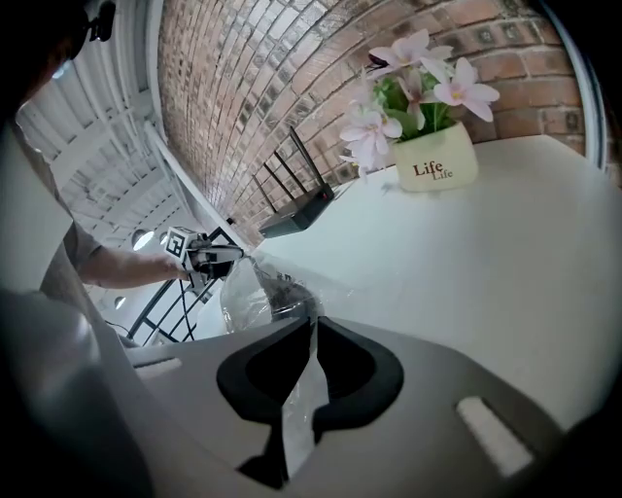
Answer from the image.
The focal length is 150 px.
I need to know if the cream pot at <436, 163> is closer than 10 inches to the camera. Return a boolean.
True

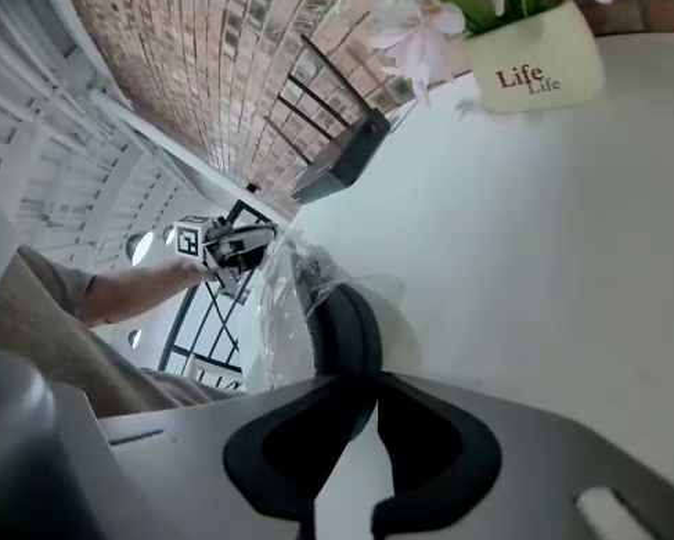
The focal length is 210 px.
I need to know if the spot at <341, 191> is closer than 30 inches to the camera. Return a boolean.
True

